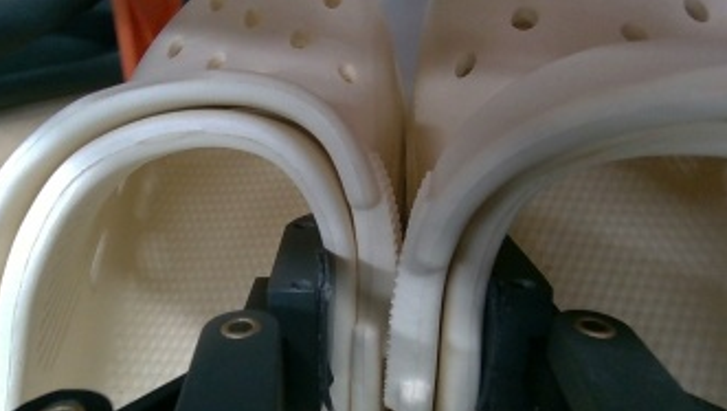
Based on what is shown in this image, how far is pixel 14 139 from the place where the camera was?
10.31 inches

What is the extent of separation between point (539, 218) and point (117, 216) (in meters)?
0.137

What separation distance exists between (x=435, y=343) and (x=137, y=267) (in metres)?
0.128

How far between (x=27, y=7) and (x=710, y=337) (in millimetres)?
321

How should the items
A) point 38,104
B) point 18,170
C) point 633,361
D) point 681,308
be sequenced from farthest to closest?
1. point 38,104
2. point 681,308
3. point 18,170
4. point 633,361

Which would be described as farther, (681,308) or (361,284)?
(681,308)

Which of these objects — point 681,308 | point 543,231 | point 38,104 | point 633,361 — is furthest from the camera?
point 38,104

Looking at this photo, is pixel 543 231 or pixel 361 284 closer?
pixel 361 284

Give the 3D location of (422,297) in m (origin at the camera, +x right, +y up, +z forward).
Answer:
(0.010, -0.015, 0.077)

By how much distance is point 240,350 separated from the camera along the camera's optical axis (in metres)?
0.066

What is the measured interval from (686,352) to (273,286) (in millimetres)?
111

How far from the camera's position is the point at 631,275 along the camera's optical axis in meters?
0.142

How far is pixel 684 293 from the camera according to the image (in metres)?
0.135

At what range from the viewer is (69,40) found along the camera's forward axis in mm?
253

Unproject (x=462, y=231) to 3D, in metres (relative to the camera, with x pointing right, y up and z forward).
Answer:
(0.015, -0.004, 0.075)

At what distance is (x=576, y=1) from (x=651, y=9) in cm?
1.6

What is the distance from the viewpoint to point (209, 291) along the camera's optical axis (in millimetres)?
166

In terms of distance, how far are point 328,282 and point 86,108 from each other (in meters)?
0.054

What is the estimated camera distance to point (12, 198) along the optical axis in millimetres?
87

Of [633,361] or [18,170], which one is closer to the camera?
[633,361]

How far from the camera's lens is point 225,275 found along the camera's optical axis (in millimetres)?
168

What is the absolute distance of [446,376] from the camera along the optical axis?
79 mm

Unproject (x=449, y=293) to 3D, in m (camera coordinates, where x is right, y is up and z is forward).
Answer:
(0.014, -0.014, 0.078)
